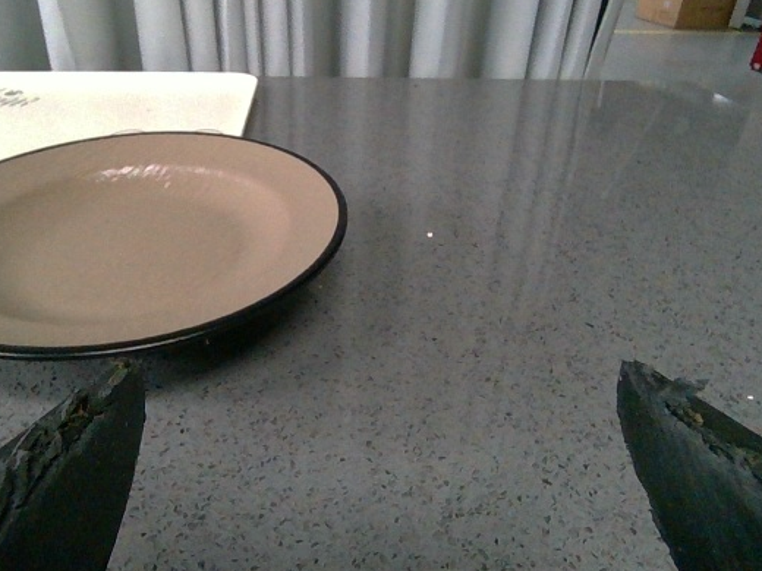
How far is the beige plate at pixel x=100, y=240 from the end effector fingertips? (in inches) Number only.
10.2
